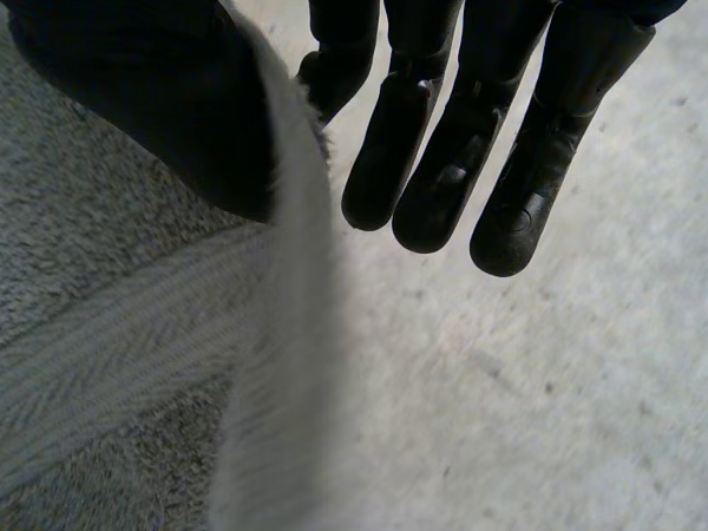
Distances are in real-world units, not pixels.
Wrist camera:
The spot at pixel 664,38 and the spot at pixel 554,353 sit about 59.3 cm from each other.
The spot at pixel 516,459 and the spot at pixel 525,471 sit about 1.5 cm from each other.
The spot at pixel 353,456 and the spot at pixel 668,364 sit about 38.8 cm from each other.
